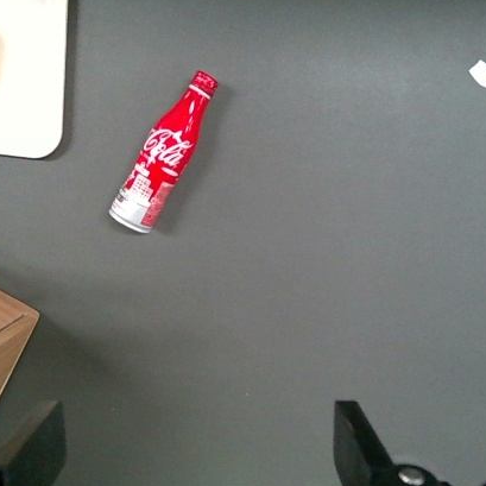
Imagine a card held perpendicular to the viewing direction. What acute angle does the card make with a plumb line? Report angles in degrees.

80°

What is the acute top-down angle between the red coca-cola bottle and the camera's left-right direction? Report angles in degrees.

60°

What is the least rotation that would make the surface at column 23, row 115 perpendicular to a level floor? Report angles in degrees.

90°

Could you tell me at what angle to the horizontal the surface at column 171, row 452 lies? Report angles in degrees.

0°

